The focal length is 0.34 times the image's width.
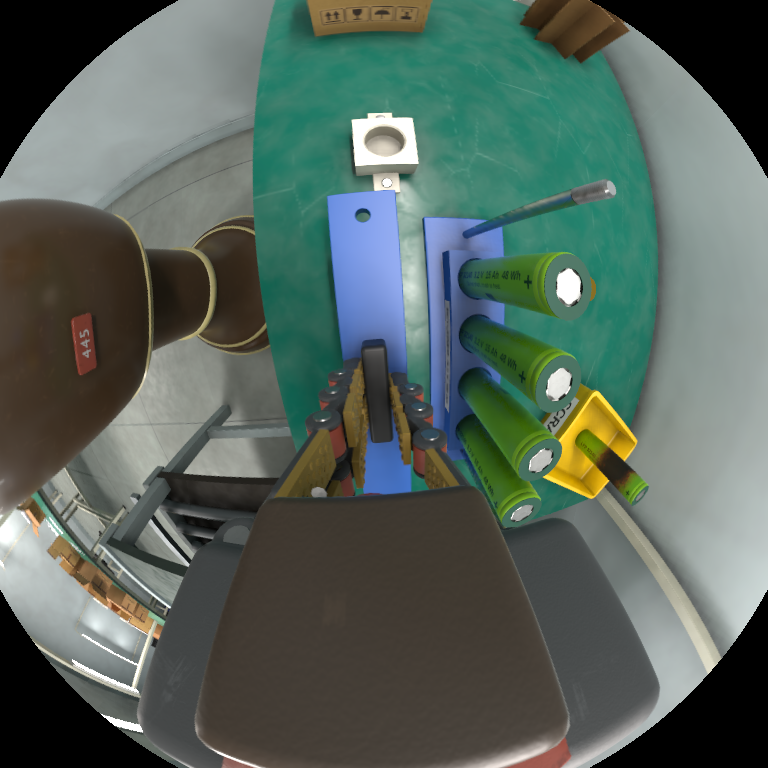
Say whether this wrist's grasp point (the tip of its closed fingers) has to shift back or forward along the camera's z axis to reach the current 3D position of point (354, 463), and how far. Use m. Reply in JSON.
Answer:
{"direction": "back", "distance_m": 0.052}

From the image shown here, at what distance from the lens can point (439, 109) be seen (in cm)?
15.8

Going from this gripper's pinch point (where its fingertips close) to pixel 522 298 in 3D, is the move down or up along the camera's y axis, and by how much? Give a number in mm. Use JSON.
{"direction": "up", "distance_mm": 54}

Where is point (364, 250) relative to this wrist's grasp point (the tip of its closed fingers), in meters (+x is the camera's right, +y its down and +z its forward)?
(-0.008, -0.093, -0.017)

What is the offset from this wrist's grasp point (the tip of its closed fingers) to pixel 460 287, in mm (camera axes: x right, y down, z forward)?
(70, -91, 40)

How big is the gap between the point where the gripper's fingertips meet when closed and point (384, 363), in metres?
0.024

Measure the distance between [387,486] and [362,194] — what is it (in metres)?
0.232

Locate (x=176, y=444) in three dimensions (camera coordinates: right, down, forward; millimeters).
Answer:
(-1260, 367, 1216)

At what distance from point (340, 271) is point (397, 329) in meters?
0.054

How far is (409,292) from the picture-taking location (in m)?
0.236

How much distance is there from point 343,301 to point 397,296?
0.035 metres

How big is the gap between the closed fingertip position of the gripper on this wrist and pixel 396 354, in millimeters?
33

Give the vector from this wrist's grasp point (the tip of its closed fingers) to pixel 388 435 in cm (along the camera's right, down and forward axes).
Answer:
(0.7, 2.7, 0.9)

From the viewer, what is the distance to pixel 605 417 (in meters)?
0.309

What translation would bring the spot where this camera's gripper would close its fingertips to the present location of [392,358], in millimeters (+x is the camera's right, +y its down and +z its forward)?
(10, -26, 11)

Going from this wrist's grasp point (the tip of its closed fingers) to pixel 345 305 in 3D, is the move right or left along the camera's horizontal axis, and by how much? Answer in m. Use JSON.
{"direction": "left", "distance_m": 0.021}

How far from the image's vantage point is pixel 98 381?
17.1 centimetres

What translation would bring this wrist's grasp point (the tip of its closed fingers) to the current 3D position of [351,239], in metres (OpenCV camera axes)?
(-0.017, -0.100, -0.020)

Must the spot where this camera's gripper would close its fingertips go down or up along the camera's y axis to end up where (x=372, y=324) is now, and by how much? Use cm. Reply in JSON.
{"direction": "up", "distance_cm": 4.8}

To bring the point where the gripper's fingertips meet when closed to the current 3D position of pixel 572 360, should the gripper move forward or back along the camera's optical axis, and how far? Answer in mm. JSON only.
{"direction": "back", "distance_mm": 58}
